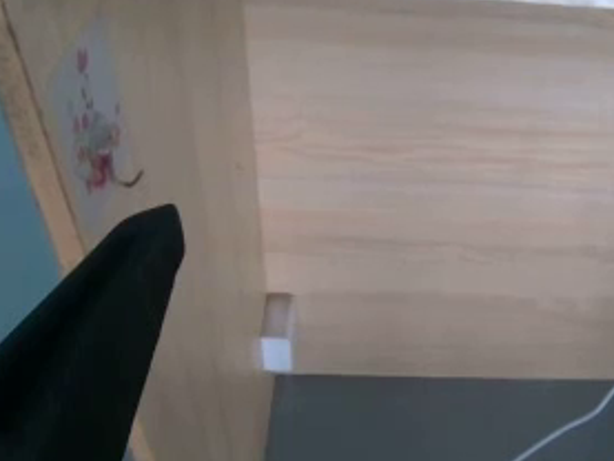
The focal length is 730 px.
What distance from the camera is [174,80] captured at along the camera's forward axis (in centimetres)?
50.9

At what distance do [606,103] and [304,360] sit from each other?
0.62m

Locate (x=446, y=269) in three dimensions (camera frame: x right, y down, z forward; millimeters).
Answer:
(198, 58, 1018)

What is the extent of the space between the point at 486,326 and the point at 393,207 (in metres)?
0.29

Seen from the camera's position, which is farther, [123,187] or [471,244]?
[471,244]

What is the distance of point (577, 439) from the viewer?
110.2cm

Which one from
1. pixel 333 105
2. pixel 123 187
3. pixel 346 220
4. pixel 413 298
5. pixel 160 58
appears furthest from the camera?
pixel 413 298

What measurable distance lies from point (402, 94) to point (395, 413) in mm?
549

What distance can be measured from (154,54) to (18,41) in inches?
6.87

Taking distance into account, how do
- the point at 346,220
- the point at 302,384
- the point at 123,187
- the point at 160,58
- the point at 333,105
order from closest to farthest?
the point at 123,187 → the point at 160,58 → the point at 333,105 → the point at 346,220 → the point at 302,384

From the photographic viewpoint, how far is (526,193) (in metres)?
0.91

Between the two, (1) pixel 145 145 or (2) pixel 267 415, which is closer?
(1) pixel 145 145

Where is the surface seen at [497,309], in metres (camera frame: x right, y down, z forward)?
(0.288, 0.122, 1.072)

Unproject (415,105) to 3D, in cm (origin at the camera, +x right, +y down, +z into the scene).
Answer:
(12.5, -14.0, 83.1)

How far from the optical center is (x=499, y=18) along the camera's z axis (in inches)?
29.63

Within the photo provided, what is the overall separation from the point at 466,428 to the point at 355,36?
0.65 m

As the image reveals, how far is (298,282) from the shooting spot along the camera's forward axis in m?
1.05

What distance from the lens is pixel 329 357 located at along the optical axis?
3.843 ft

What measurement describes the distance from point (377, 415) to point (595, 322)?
0.37 metres

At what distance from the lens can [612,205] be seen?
3.005 ft

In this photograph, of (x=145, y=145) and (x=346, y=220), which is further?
(x=346, y=220)

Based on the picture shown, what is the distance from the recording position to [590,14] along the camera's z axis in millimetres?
742

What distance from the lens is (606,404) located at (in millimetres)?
1134
